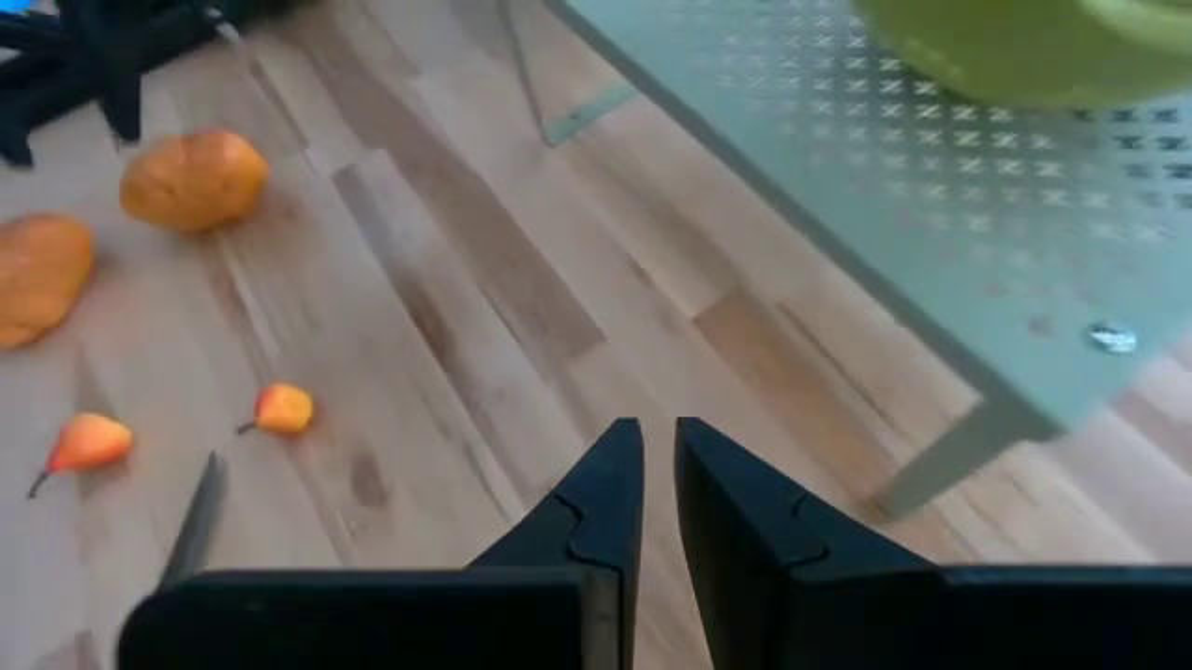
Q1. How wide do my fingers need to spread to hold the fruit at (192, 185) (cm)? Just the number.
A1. 6

